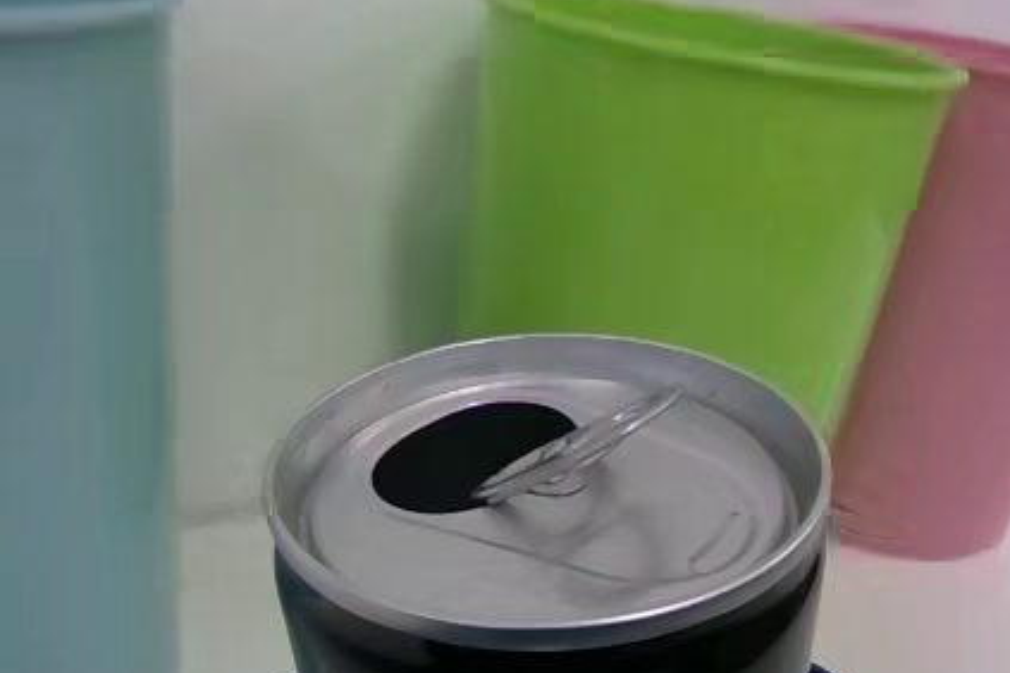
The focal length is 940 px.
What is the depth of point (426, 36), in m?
0.35
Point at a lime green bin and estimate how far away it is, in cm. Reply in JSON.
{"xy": [762, 196], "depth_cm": 27.0}
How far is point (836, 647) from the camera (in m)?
0.38
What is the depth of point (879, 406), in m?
0.41
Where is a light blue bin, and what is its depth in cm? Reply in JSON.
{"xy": [84, 476], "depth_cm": 20.2}
